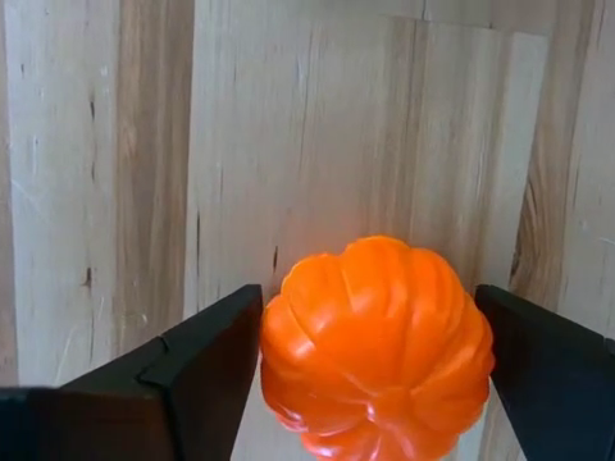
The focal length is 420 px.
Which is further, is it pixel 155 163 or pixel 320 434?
pixel 155 163

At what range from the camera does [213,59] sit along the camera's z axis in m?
0.105

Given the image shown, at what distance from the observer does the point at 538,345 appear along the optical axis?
2.98 inches

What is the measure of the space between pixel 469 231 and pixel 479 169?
0.054ft

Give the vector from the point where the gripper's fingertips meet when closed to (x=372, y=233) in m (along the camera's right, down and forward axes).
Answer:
(-0.001, -0.020, 0.002)

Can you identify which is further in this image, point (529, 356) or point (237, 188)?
point (237, 188)

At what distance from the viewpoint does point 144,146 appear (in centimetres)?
10.9

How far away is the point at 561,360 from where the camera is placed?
0.226 ft

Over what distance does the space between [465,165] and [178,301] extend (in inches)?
3.35

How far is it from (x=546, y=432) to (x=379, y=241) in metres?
0.050

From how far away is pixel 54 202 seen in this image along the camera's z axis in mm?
112

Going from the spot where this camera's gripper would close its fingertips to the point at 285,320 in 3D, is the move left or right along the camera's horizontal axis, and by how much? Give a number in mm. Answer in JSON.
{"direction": "left", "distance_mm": 23}

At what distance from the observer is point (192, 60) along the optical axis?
10.5cm

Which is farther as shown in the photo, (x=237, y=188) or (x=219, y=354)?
(x=237, y=188)

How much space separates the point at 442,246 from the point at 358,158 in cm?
3.3

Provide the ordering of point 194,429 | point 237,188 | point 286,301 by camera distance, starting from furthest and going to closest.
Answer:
point 237,188 → point 286,301 → point 194,429

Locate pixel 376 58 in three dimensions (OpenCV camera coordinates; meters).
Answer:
(0.017, -0.043, 0.103)

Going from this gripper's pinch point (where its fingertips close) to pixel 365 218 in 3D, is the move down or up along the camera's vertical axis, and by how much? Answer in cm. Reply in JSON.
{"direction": "up", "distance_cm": 2.4}

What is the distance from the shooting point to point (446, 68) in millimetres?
103

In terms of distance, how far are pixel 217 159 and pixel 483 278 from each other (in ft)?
0.257

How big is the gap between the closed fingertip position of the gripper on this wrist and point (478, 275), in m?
0.030

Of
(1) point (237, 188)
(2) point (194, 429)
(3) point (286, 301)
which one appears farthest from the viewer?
(1) point (237, 188)

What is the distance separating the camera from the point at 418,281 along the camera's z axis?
0.085m

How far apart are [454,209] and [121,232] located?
0.290 feet

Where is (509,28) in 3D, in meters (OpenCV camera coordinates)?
(0.051, -0.051, 0.101)

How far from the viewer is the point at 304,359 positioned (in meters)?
0.082

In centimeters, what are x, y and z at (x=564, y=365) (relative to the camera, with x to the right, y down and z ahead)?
(4.5, 2.4, 6.8)
